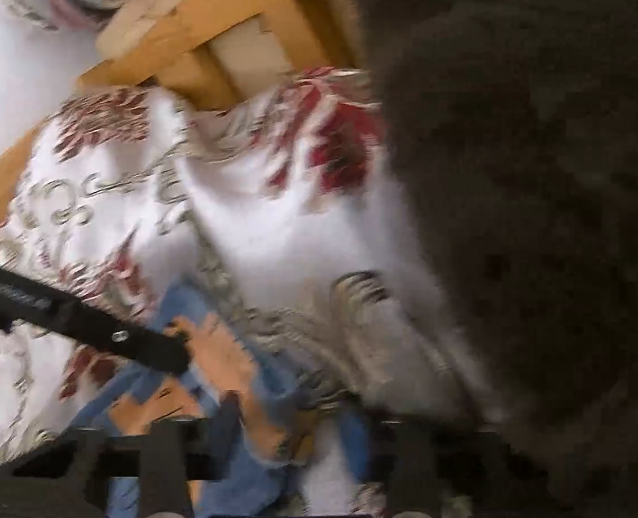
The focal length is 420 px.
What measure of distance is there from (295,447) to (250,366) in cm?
3.9

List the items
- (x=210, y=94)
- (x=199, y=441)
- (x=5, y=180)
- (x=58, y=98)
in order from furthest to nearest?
1. (x=58, y=98)
2. (x=5, y=180)
3. (x=210, y=94)
4. (x=199, y=441)

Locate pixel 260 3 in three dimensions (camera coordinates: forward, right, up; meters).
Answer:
(0.313, -0.045, 0.222)

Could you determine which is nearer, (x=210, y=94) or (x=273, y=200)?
(x=273, y=200)

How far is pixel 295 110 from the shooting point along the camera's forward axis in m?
0.169

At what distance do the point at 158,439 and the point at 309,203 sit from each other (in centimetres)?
7.7

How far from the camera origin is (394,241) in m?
0.112

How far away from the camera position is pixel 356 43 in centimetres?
31.9

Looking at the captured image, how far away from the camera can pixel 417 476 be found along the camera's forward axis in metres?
0.067

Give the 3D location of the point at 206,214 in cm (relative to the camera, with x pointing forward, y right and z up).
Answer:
(17.9, -4.9, 2.0)

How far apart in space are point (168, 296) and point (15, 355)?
263 mm

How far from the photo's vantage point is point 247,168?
0.182 metres

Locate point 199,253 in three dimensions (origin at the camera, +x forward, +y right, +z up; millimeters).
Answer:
(217, -63, 3)

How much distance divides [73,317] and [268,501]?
111 millimetres

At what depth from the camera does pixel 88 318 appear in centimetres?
16.2

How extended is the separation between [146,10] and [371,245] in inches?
21.47

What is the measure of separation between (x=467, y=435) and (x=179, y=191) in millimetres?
246

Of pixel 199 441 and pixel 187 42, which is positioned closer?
pixel 199 441

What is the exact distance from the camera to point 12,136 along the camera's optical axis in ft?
1.986

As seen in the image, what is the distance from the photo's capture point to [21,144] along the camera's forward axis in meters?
0.576

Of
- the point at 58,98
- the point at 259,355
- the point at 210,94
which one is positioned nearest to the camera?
the point at 259,355

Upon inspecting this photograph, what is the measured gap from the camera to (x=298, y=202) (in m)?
0.127

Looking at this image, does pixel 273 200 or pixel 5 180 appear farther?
pixel 5 180
